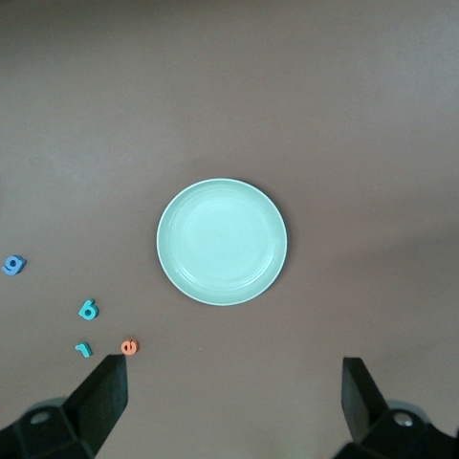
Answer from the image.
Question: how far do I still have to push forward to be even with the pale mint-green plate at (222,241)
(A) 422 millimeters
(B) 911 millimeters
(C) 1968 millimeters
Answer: (A) 422 millimeters

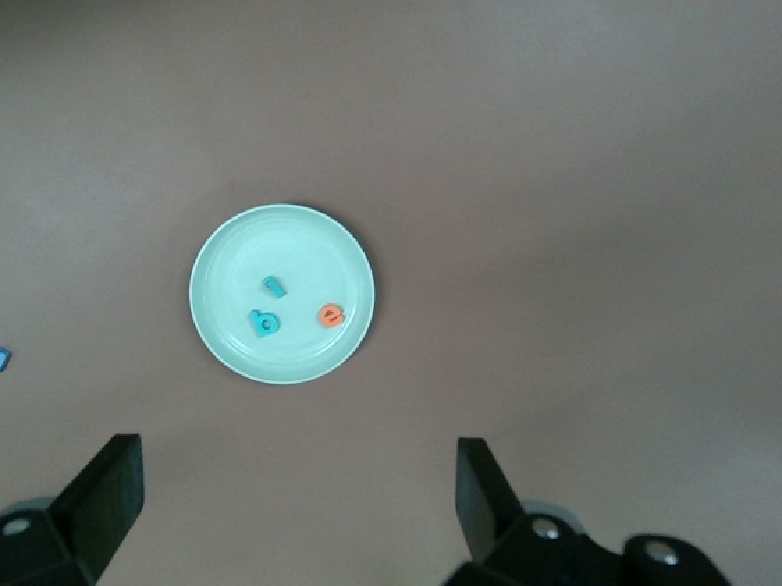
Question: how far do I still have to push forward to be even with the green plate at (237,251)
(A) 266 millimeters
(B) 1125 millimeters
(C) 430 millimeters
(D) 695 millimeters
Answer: (C) 430 millimeters

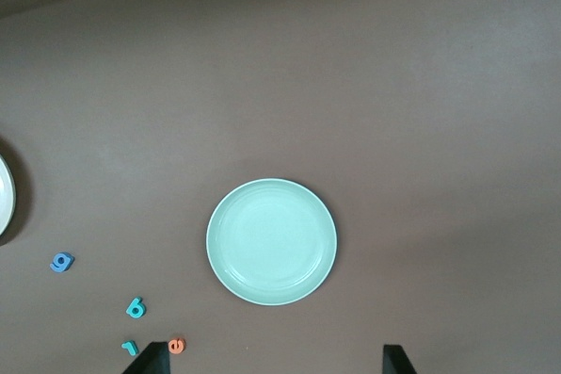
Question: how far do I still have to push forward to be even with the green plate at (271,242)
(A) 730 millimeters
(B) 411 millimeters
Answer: (B) 411 millimeters

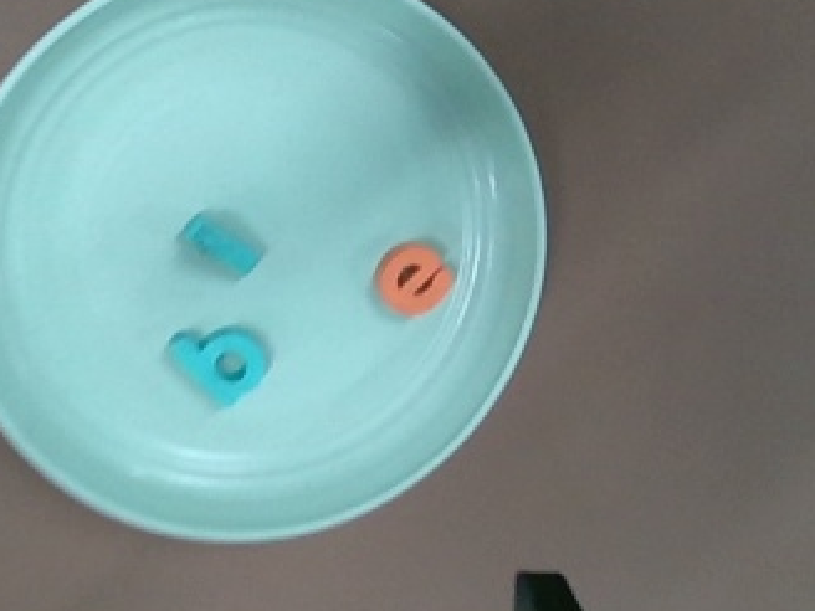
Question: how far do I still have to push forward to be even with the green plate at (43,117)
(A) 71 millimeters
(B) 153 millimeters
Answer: (B) 153 millimeters

